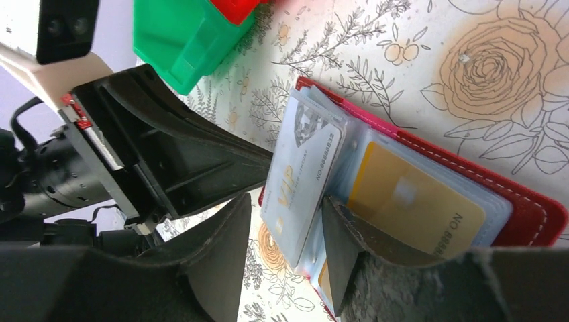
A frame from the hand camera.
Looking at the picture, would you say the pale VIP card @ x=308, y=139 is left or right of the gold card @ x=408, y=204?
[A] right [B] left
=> [B]
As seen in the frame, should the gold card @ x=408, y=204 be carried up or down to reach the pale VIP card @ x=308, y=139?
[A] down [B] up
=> [B]
